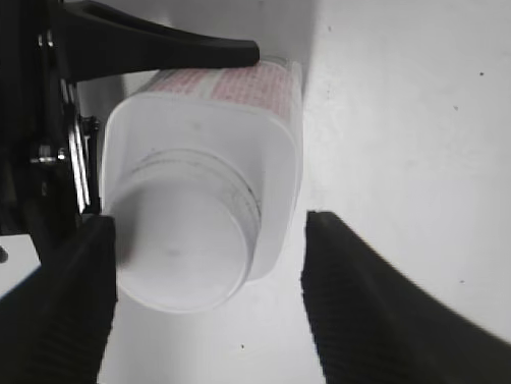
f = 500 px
For the white cap, the width is 34 millimeters.
The photo places the white cap at a depth of 109 millimeters.
